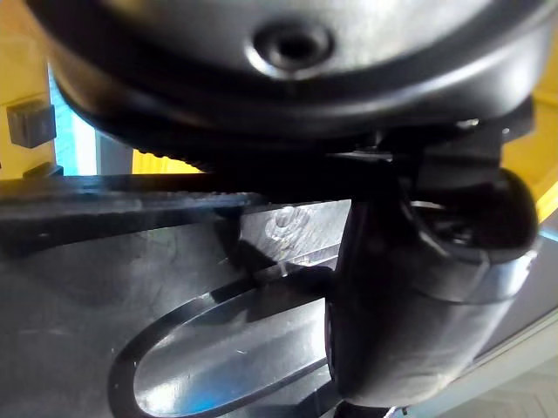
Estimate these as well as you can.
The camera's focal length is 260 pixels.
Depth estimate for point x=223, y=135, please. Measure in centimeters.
5.3 centimetres

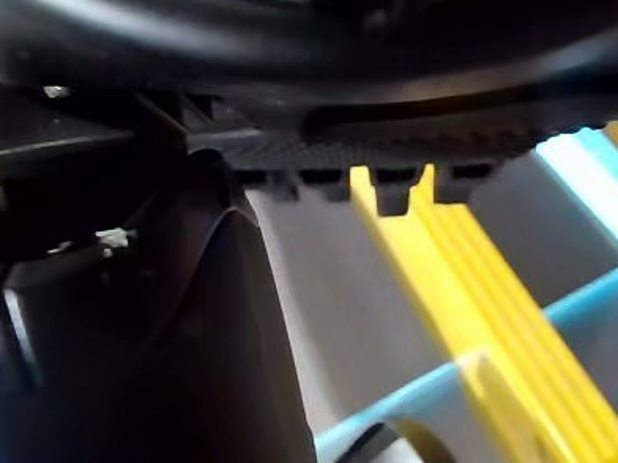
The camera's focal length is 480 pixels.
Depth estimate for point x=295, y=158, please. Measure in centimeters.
8.1 centimetres

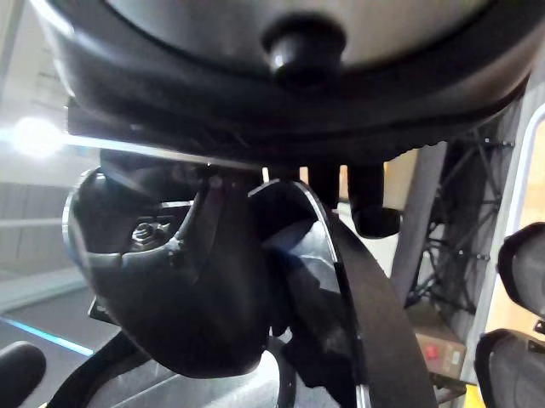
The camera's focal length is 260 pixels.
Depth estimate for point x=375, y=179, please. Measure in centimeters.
12.0 centimetres

